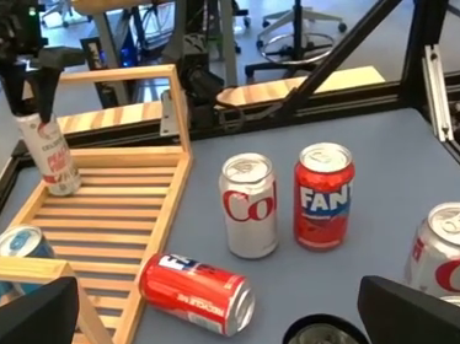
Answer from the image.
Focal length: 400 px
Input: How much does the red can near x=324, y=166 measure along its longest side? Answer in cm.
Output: Looks like 12.8 cm.
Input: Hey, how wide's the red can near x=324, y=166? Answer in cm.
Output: Just about 5.9 cm.
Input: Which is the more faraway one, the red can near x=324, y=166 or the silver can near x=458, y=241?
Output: The more distant is the red can.
